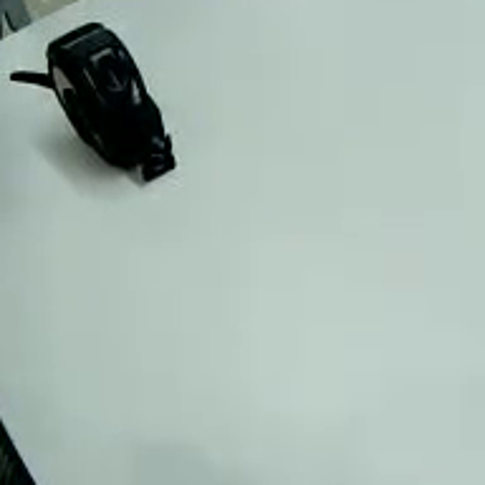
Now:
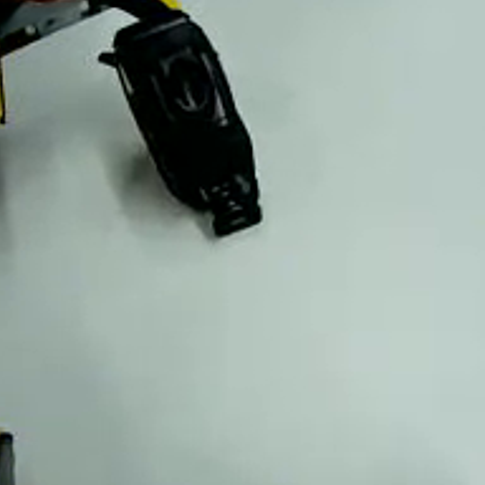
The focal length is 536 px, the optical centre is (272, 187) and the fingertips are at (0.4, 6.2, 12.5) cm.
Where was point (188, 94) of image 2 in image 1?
[114, 80]
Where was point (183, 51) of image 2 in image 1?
[105, 51]
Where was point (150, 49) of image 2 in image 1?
[79, 52]
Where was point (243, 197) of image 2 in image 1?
[161, 151]
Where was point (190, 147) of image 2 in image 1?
[116, 122]
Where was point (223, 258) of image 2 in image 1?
[153, 203]
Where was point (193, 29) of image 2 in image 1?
[108, 34]
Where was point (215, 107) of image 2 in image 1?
[132, 89]
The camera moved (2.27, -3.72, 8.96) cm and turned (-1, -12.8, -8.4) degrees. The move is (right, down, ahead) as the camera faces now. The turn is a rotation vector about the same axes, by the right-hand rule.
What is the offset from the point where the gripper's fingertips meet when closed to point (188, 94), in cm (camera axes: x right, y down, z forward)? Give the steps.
In image 1: (114, 80)
Lens distortion: too large to triangulate
Depth ≈ 24.0 cm
Right of the camera = (x - centre x) · depth / focal length = (188 - 272) · 24.0 / 536 = -3.8 cm
Down from the camera = (y - centre y) · depth / focal length = (94 - 187) · 24.0 / 536 = -4.2 cm
Offset = (right, down, depth) - fingertips = (-3.8, -4.2, 24.0) - (0.4, 6.2, 12.5) = (-4.2, -10.4, 11.5) cm
If I closed now, would that point be between the fingertips? no
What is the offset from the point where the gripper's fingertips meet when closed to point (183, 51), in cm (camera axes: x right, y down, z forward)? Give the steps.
In image 1: (105, 51)
Lens distortion: too large to triangulate
Depth ≈ 24.1 cm
Right of the camera ≈ -4.2 cm
Down from the camera ≈ -6.3 cm
Offset = (right, down, depth) - fingertips = (-4.2, -6.3, 24.1) - (0.4, 6.2, 12.5) = (-4.6, -12.5, 11.6) cm
If I closed now, would that point be between the fingertips? no
